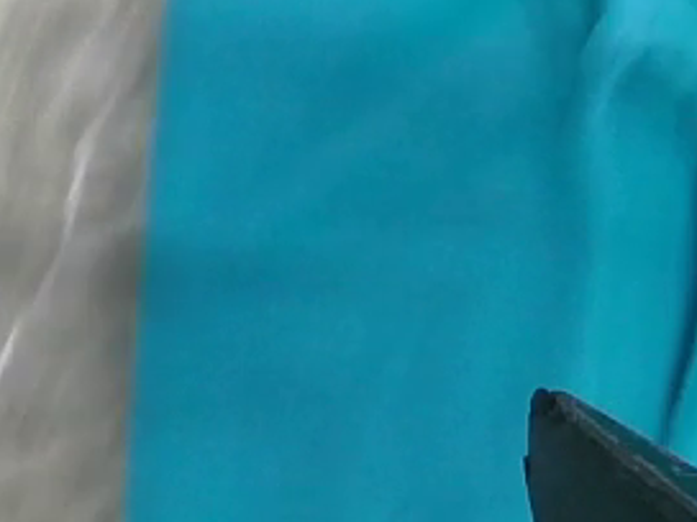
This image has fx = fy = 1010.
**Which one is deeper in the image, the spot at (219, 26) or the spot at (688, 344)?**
The spot at (688, 344)

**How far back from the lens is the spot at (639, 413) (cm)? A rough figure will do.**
28 centimetres

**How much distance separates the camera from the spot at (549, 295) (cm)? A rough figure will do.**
26 centimetres

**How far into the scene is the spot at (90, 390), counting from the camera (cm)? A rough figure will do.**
24 centimetres

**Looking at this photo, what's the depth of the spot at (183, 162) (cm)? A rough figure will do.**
23 centimetres

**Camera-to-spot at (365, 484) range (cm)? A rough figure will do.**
26 centimetres

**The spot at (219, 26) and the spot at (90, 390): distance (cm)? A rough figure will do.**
9 centimetres

